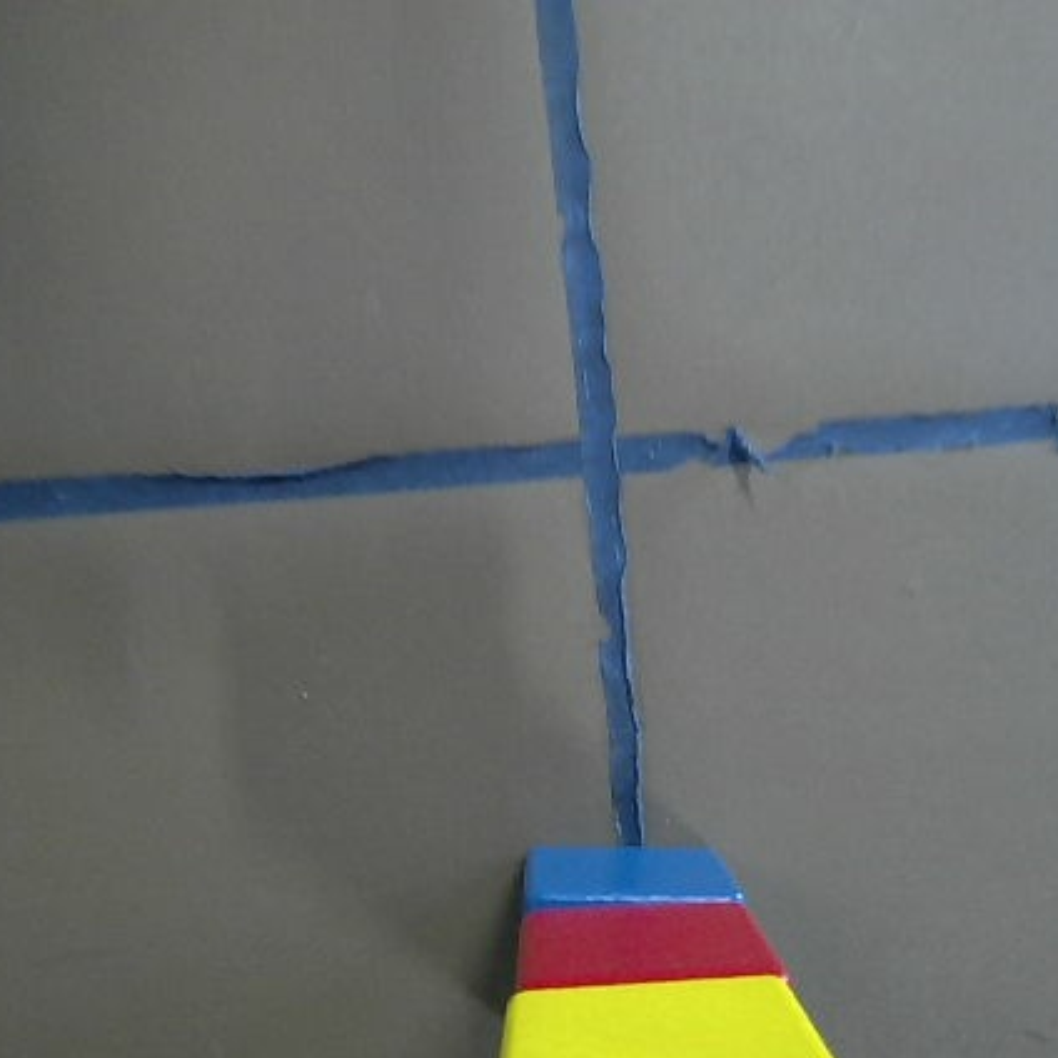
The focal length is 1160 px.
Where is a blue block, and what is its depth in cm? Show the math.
Pixel: (560, 874)
Edges: (525, 879), (734, 879)
Apparent size = 734 - 525 = 209 px
True size ≈ 4.9 cm
Depth = focal length * true size / apparent size = 1160 * 4.9 / 209 = 27.2 cm
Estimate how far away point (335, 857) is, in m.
0.296
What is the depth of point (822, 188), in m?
0.308
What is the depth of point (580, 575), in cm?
30.2
